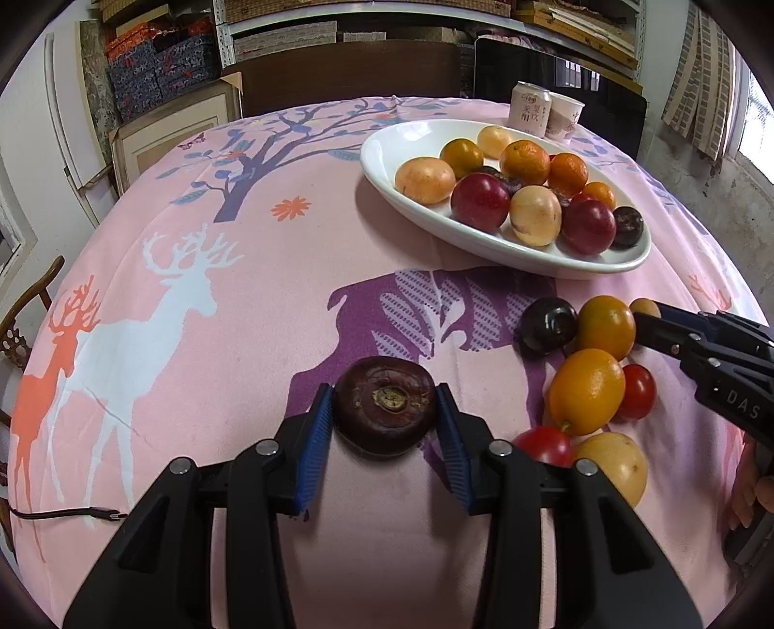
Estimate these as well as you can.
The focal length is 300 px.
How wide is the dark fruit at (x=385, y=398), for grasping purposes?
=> Approximately 1.5 in
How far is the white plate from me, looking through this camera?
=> Approximately 9.4 in
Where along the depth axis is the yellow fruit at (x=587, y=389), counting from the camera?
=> Approximately 3.8 in
